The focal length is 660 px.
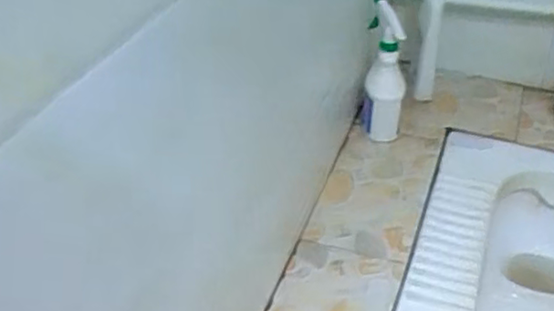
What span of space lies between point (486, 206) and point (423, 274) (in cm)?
19.0

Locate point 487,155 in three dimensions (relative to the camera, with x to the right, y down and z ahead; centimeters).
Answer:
(35.8, 0.0, 108.1)

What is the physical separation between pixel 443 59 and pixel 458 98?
0.09m

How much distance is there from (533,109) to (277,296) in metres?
0.66

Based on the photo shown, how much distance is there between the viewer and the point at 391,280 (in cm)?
86.0

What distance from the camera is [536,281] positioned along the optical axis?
1.11m

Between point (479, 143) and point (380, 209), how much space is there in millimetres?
264

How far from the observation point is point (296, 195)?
90.1cm

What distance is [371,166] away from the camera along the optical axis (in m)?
1.04

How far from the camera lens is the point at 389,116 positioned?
1.09 m

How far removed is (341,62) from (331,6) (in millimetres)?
117

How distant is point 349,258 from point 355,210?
9.0cm

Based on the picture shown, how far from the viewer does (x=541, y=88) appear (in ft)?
4.03

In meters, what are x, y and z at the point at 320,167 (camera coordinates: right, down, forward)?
(0.066, 0.018, 0.969)

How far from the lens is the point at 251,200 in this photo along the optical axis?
78.1cm

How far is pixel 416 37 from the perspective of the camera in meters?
1.20

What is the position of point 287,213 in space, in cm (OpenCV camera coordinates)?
(1.6, 7.7, 88.1)

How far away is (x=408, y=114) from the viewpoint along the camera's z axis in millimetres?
1156
